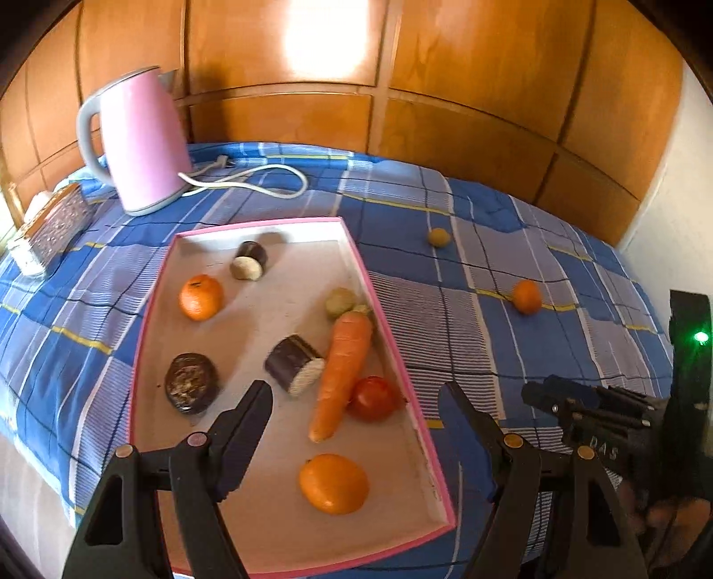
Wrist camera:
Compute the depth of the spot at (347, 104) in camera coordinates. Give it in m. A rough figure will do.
Roughly 0.39 meters from the viewpoint.
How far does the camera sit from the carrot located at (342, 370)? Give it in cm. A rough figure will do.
The camera is 18 centimeters from the carrot located at (342, 370).
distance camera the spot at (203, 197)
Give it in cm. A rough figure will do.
Maybe 36 centimeters.
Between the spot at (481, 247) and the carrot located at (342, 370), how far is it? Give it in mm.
Just about 281 millimeters.
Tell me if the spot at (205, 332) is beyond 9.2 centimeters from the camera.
Yes.
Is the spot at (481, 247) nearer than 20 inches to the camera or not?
Yes.
